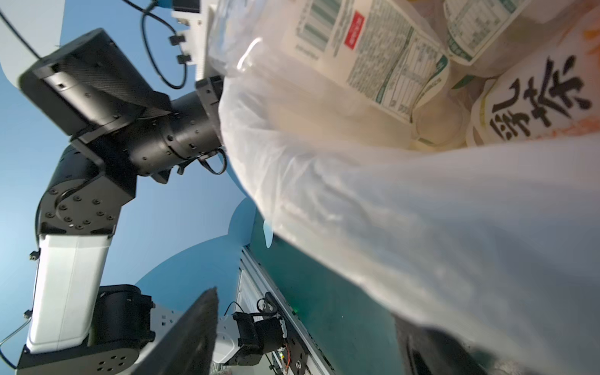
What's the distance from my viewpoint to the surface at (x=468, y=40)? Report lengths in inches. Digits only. 5
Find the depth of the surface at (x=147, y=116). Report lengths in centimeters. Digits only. 22
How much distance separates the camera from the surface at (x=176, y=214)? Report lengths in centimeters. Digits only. 77
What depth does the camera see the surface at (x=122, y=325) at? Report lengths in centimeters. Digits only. 35
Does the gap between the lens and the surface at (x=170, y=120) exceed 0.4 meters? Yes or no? No
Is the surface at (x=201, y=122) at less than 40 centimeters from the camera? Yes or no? Yes
